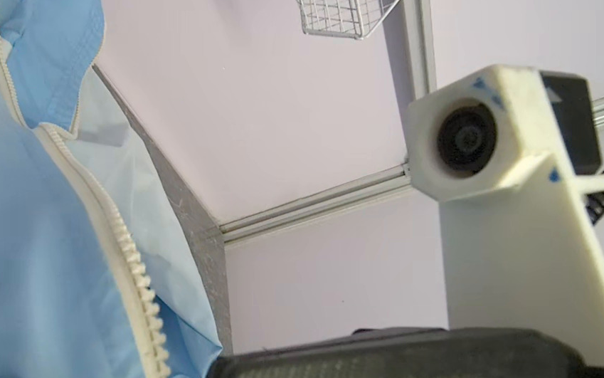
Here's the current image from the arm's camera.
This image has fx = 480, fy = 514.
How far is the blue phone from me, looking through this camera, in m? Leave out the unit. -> not in this picture
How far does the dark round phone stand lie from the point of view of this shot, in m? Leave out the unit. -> not in this picture
